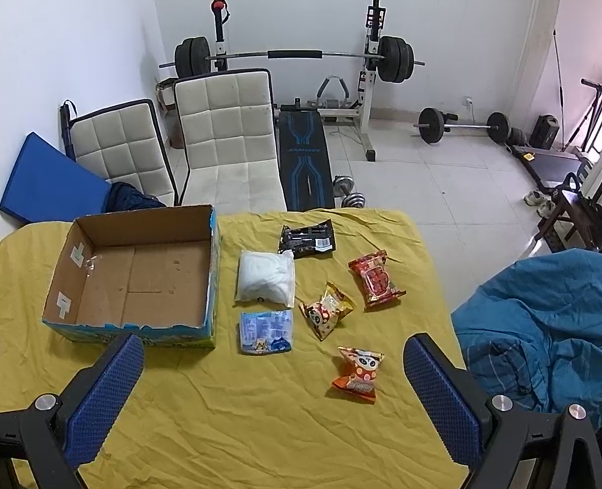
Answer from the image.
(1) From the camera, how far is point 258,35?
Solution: 1.76 m
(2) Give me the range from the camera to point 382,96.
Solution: 2.21 m
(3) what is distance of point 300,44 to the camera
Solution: 1.84 m
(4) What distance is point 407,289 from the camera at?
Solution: 0.59 m
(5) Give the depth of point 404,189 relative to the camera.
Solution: 1.85 m
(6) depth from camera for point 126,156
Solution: 1.04 m
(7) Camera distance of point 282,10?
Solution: 1.63 m
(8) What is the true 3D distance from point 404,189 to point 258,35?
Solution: 1.41 m
